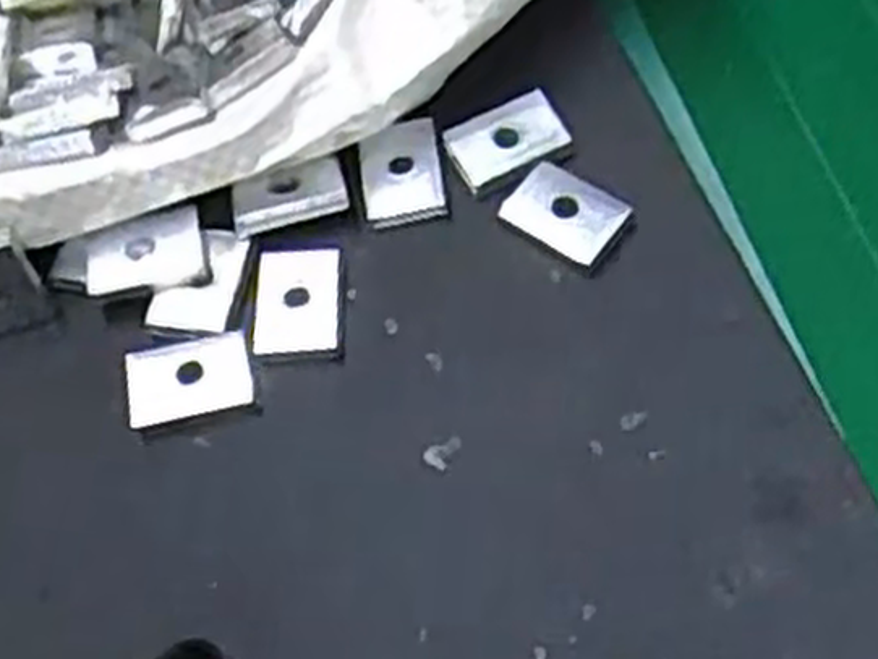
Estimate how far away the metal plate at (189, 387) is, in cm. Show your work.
Opposite edges: (125, 394), (251, 367)
Real size ≈ 3.0 cm
Size in the image = √((251 - 125)² + (394 - 367)²) = 129 px
Focal length ≈ 1280 px
Depth = focal length × real size / size in the image = 1280 × 3.0 / 129 = 29.8 cm
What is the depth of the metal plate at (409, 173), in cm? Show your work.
Opposite edges: (393, 124), (409, 223)
Real size ≈ 2.5 cm
Size in the image = √((409 - 393)² + (223 - 124)²) = 100 px
Depth = focal length × real size / size in the image = 1280 × 2.5 / 100 = 32.0 cm
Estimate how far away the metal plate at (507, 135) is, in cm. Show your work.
Opposite edges: (454, 166), (557, 112)
Real size ≈ 2.9 cm
Size in the image = √((557 - 454)² + (166 - 112)²) = 116 px
Depth = focal length × real size / size in the image = 1280 × 2.9 / 116 = 32.0 cm
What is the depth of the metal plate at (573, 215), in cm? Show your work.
Opposite edges: (518, 184), (614, 242)
Real size ≈ 2.7 cm
Size in the image = √((614 - 518)² + (242 - 184)²) = 112 px
Depth = focal length × real size / size in the image = 1280 × 2.7 / 112 = 30.9 cm
